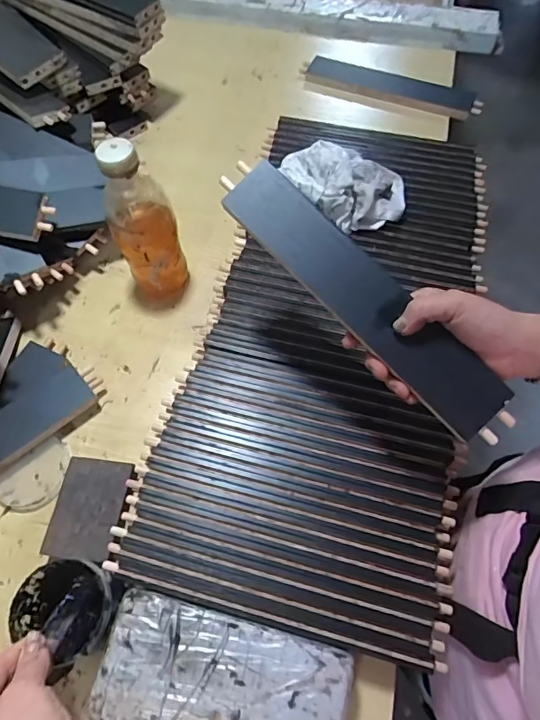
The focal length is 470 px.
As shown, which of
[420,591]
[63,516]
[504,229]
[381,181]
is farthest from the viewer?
[504,229]

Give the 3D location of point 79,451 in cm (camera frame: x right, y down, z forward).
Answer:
(-21.6, 10.4, 53.3)

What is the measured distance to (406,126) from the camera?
0.845 metres

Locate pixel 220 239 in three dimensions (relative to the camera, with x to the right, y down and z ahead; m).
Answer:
(-0.071, -0.173, 0.676)

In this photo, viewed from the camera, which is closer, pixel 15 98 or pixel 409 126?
pixel 15 98

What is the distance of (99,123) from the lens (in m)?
0.701

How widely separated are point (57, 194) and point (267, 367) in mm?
356

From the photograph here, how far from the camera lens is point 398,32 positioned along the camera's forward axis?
37.08 inches

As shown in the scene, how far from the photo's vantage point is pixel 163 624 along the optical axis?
0.397 m

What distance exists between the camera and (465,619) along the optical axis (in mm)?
417

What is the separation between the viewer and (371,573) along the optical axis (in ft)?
1.403

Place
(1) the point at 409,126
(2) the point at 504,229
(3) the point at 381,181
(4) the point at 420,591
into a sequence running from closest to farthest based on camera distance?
1. (4) the point at 420,591
2. (3) the point at 381,181
3. (1) the point at 409,126
4. (2) the point at 504,229

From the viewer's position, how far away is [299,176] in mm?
603

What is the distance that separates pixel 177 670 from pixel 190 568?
0.078 metres

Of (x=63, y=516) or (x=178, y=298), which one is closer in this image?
(x=63, y=516)

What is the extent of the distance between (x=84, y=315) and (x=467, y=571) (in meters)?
0.531

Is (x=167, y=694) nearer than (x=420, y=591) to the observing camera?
Yes

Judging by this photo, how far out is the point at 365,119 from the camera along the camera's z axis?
0.850m

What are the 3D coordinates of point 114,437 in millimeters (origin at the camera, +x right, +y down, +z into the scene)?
(-179, 89, 540)

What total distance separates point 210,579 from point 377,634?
15.2 cm

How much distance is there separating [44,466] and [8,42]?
630 mm

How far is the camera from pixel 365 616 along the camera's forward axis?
41.2 cm

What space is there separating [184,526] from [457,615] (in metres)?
0.261
